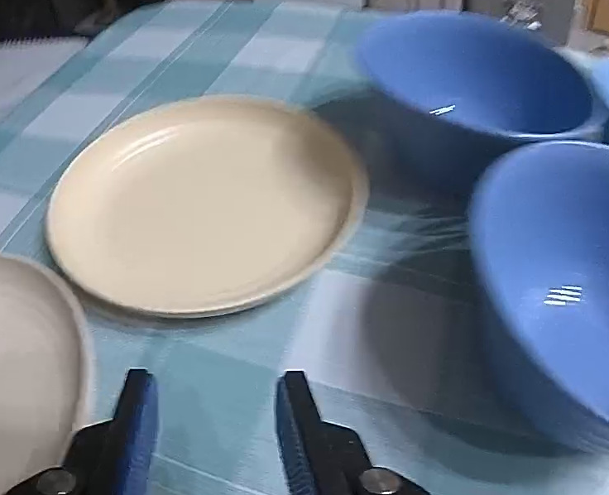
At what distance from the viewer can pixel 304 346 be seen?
0.855 feet

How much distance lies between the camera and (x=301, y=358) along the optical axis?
10.06 inches

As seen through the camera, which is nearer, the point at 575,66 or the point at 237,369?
the point at 237,369

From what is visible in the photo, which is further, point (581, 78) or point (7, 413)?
point (581, 78)

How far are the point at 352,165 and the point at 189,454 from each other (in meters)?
0.196

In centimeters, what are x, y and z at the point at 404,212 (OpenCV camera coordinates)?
(6.6, -2.3, 33.0)

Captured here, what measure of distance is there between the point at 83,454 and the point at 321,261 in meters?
0.196

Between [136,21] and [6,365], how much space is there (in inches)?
19.09

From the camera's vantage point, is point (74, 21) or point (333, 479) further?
point (74, 21)

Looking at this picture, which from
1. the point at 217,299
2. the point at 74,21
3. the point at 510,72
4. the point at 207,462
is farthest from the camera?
the point at 74,21

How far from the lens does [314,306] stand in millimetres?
278

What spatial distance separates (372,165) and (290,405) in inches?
11.01

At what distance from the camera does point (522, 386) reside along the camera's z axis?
7.41 inches

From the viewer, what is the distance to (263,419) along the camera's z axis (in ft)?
0.762

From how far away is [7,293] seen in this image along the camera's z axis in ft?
0.850

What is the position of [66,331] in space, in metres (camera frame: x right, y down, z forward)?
(-0.122, 0.044, 0.240)

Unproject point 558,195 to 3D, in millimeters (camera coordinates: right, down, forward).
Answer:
(138, -28, 249)

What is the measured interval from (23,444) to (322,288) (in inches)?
7.12

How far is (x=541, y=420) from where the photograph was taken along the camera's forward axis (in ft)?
0.637

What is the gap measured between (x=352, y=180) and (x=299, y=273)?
0.259 ft

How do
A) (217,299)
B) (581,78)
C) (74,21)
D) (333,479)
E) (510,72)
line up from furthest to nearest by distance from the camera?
(74,21)
(510,72)
(581,78)
(217,299)
(333,479)

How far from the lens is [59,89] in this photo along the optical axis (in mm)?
455

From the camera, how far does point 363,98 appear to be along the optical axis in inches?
16.77
